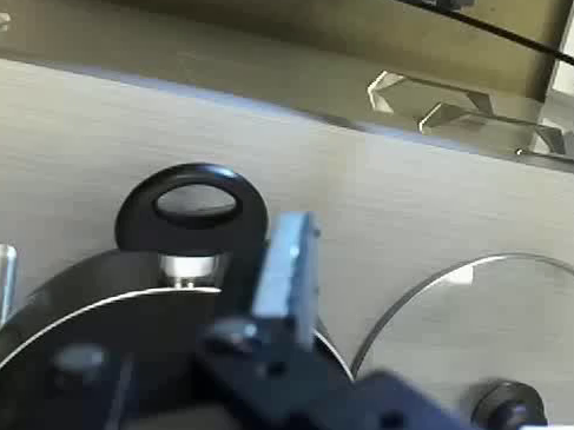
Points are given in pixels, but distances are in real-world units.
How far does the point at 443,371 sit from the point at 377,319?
71mm

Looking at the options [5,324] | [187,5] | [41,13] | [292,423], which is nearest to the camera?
[292,423]

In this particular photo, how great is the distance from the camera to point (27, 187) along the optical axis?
597 mm

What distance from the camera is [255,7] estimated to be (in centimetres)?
148.6

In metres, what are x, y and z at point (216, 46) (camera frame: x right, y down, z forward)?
(-0.095, -0.231, 1.185)

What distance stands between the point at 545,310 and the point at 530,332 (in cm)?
2.1

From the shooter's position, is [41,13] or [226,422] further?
[41,13]

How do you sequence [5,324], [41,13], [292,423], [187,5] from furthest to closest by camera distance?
[187,5] > [41,13] > [5,324] > [292,423]

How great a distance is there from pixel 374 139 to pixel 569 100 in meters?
1.021

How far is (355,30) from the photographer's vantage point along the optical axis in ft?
5.019

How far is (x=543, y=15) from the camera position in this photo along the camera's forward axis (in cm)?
162.6

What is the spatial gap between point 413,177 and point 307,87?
0.407 meters

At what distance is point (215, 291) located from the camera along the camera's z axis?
20.52 inches

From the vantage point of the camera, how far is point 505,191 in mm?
631

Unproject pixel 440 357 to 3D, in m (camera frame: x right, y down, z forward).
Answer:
(0.119, 0.110, 0.667)

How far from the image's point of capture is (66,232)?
0.611 meters

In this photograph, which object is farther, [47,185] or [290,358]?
[47,185]

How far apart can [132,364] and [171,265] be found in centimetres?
40.1

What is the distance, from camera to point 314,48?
1.508m

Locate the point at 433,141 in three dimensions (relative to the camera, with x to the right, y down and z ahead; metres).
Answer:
(0.108, -0.054, 0.627)

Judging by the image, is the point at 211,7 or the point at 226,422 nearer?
the point at 226,422

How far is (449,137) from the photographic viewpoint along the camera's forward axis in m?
0.661

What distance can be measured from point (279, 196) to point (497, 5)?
1.138 metres
